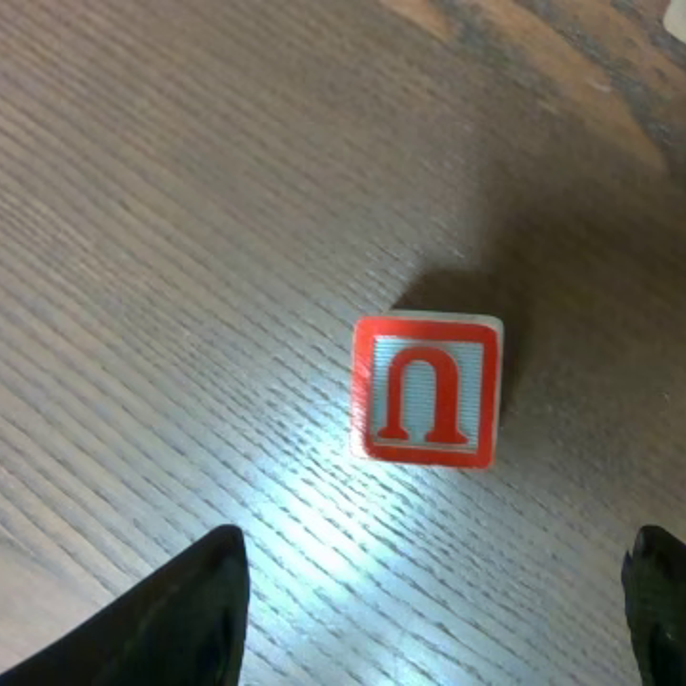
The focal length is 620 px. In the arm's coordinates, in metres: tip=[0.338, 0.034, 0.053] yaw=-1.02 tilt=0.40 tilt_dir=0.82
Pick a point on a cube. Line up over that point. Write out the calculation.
Cube: at (429, 353)
Where the gripper would land: (456, 458)
Error right in the picture ~ -0.004 m
Error up in the picture ~ 0.030 m
Picture right, in the arm's axes = (cos(yaw), sin(yaw)) = (cos(-1.02), sin(-1.02)) = (0.523, -0.852)
Picture up, in the arm's axes = (-sin(yaw), cos(yaw)) = (0.852, 0.523)
Move = error right * picture right + error up * picture up = -0.004 * (0.523, -0.852) + 0.030 * (0.852, 0.523) = (0.023, 0.019) m
Target = tip + move = (0.338, 0.034) + (0.023, 0.019) = (0.361, 0.053) m
Length of the move = sqrt(0.023**2 + 0.019**2) = 0.030 m
Already lined up (within 0.02 m)? 0.030 >= 0.02, so no
